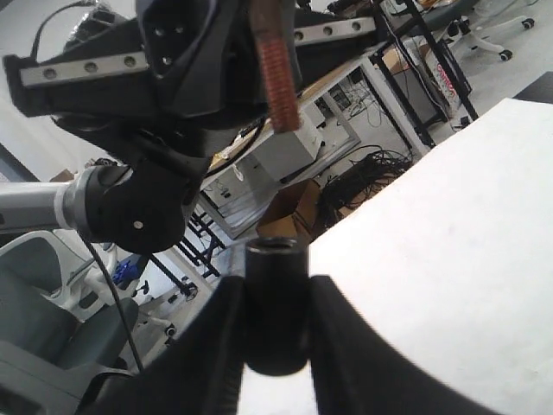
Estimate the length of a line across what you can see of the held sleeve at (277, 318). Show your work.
Actual span ≈ 3.4 cm
Edge pixels: (277, 237), (277, 375)
Span in pixels = 375 - 237 = 138 px
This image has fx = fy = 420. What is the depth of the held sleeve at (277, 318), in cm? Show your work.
Depth = focal length × actual span / span in pixels = 420 × 3.4 / 138 = 10.3 cm
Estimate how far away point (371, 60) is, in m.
1.961
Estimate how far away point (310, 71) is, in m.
0.201
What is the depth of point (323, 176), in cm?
292.5
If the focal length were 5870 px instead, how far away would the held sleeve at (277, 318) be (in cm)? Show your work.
Depth = focal length × actual span / span in pixels = 5870 × 3.4 / 138 = 144.6 cm
